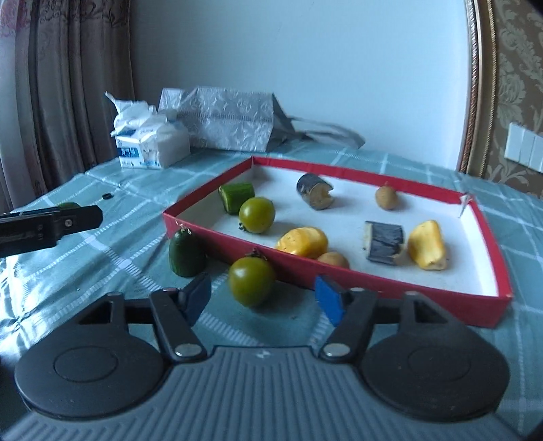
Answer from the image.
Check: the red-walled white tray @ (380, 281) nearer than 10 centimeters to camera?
nope
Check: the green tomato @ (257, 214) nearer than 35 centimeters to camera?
yep
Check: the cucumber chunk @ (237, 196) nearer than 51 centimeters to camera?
yep
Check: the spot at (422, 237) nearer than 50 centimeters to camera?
yep
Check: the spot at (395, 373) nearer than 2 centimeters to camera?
nope
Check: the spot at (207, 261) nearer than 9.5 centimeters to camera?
nope
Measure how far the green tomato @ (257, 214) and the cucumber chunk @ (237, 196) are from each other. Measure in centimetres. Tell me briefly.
Around 5.0 centimeters.
